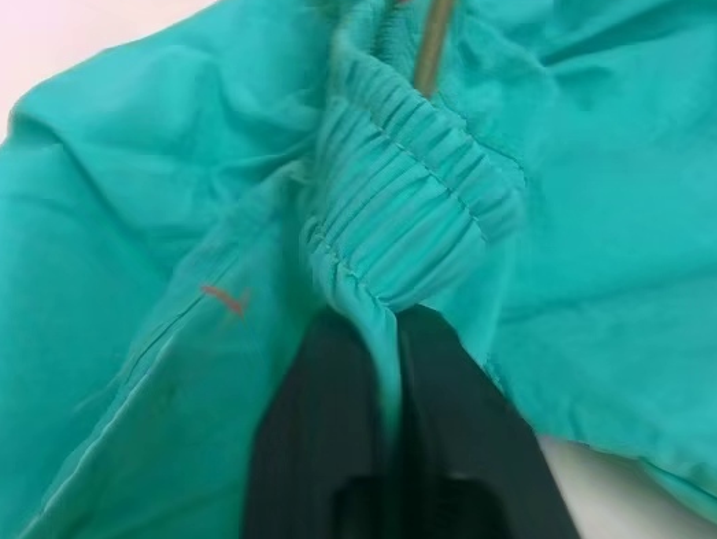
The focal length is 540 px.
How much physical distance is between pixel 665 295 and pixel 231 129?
0.380 ft

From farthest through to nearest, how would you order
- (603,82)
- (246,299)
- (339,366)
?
1. (603,82)
2. (246,299)
3. (339,366)

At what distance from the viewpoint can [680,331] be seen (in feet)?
0.42

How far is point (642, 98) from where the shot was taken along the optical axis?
0.491 feet

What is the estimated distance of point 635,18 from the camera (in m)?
0.15

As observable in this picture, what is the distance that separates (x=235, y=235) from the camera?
11.2 cm

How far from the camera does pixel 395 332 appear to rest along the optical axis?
0.07 m

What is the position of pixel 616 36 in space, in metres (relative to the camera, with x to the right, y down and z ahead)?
(0.072, -0.066, 0.153)

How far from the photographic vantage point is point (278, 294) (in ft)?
0.34

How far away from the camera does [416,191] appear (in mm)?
80

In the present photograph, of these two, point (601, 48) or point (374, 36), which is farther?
point (601, 48)

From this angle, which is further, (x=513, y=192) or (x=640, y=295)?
(x=640, y=295)

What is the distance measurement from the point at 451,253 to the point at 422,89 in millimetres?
36

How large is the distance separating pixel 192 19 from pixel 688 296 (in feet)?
0.49

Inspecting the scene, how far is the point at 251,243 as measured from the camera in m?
0.11

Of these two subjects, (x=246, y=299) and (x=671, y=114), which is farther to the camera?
(x=671, y=114)

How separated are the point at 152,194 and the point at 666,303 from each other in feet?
0.41

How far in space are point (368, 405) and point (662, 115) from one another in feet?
0.43

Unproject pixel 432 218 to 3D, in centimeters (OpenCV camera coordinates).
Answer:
(1.1, -0.7, 8.0)

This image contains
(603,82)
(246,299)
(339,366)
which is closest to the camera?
(339,366)

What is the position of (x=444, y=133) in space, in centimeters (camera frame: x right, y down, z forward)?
(1.3, -2.0, 8.1)

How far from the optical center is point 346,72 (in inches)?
3.47
